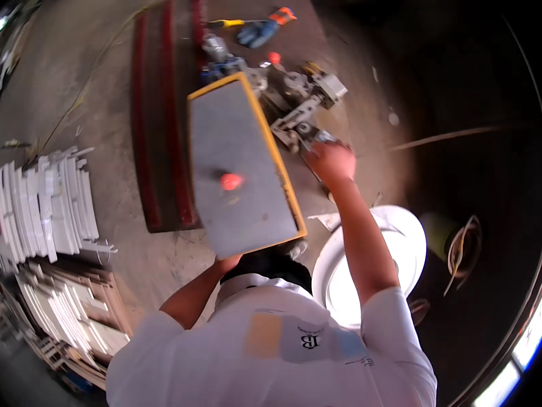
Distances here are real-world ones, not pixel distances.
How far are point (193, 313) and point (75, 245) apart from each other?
129.2 centimetres

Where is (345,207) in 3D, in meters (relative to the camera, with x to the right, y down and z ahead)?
(0.155, 0.007, 0.411)

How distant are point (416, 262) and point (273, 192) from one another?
0.684 meters

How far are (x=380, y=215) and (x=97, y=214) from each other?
215.1 cm

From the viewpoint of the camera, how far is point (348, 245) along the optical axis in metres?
0.410

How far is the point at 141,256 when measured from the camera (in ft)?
4.838

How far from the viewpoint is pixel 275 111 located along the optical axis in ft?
1.772

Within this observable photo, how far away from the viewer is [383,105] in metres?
1.271

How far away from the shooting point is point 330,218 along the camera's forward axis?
2.088 ft

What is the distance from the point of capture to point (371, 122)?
1.332 metres

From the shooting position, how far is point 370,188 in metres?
1.432

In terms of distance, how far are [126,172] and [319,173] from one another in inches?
61.72

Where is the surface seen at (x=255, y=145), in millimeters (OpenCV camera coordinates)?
(-24, -92, 323)

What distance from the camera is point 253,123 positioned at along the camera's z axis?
316 millimetres

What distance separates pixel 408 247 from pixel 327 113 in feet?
1.750

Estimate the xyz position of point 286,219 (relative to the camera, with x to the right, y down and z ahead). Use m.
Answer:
(0.026, 0.027, 0.344)

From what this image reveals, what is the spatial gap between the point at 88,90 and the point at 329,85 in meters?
2.208

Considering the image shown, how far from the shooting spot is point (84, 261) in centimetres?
145.0
